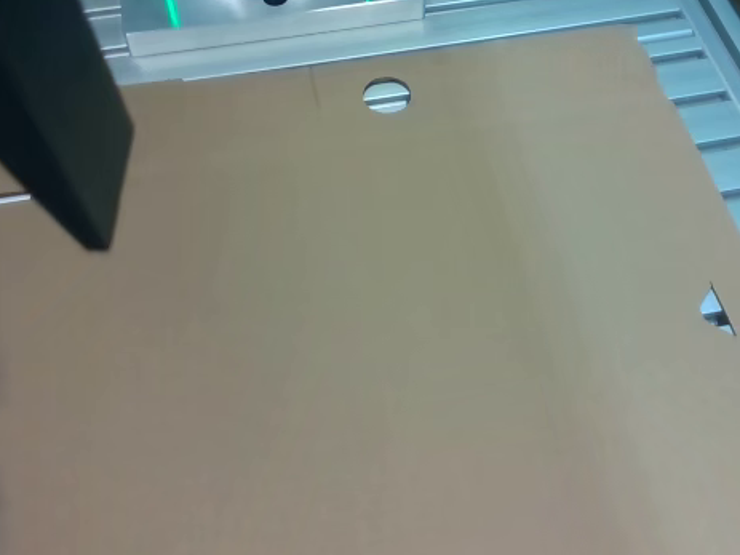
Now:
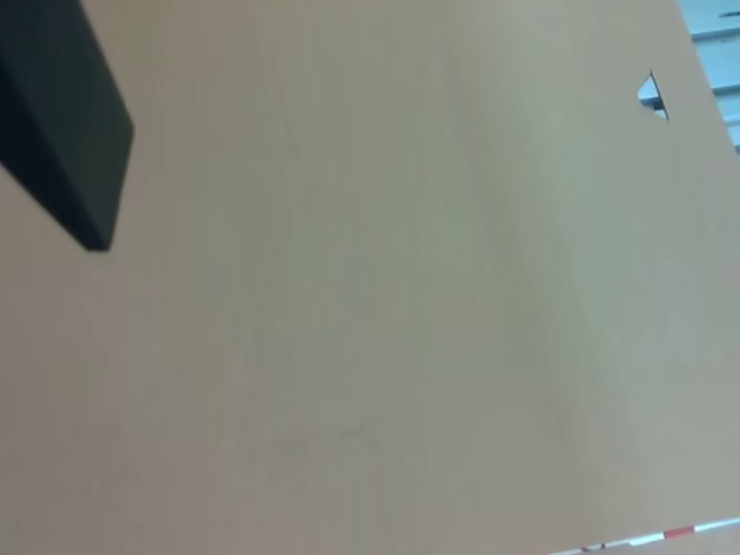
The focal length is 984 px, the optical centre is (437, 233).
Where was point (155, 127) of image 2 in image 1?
[205, 363]
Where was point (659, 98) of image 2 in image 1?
[723, 313]
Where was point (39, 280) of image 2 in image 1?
[83, 541]
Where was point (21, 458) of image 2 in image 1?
out of view
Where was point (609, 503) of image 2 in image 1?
out of view
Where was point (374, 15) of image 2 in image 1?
[424, 236]
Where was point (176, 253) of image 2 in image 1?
[227, 503]
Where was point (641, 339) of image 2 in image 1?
out of view
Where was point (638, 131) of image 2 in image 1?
[704, 349]
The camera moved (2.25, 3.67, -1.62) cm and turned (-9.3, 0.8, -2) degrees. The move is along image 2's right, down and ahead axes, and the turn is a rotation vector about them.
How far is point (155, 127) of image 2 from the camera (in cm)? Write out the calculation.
In image 1: (205, 363)
Lens distortion: small
Corrected for the turn = (205, 363) rotated by (9.3, -0.8, 2) degrees = (191, 194)
Parallax in y = 194 - 127 = 67 px
Pixels from centre = 194 - 233 = -39 px
Depth = (focal length · move down - pixels from centre · move ahead) / parallax = (984 · 3.67 - (-39) · (-1.62)) / 67 = (3611.28 - 63.18) / 67 = 3548.1 / 67 = 53.0 cm
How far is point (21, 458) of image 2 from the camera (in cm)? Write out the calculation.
In image 1: out of view, so can't triangulate
Estimated depth ≈ 44.9 cm
